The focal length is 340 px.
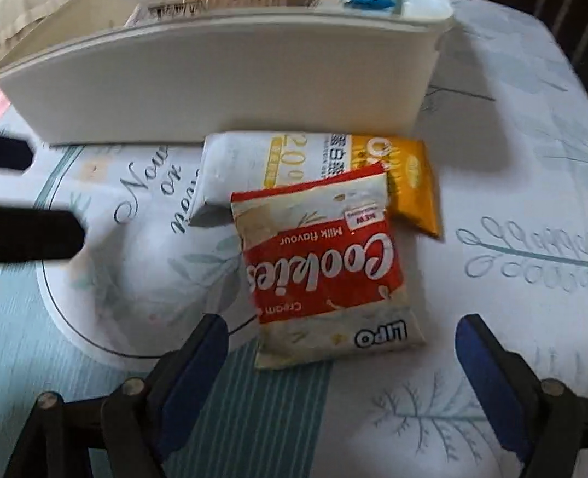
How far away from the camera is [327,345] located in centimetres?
12.7

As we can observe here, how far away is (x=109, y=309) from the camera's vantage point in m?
0.158

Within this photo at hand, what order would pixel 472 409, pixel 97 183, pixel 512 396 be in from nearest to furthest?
1. pixel 512 396
2. pixel 472 409
3. pixel 97 183

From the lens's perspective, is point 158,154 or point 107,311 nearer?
point 107,311

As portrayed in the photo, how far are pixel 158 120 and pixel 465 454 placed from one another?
23.8cm

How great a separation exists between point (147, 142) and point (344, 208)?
0.484 ft

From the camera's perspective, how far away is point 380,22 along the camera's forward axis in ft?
0.353

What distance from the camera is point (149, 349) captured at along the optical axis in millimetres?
147

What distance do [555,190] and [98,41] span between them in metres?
0.282

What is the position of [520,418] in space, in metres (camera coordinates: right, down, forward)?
(0.052, 0.044, 0.058)

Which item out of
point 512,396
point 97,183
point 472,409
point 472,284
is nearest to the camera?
point 512,396

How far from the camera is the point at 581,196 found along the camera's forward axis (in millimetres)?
161

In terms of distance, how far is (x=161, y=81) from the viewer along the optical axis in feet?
0.505

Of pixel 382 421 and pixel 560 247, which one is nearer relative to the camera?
pixel 382 421

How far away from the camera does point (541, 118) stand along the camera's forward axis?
0.196m

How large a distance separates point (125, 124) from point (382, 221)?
0.172 meters

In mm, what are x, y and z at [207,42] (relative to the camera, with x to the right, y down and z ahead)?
(-42, -86, 128)

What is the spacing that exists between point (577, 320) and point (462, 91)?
0.594 feet

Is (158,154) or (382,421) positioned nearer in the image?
(382,421)

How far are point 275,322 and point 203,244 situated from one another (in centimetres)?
6.3

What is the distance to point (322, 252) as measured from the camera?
0.446ft

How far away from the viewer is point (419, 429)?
0.118 meters

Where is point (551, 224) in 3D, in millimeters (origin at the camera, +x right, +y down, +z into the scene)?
(149, -7, 154)
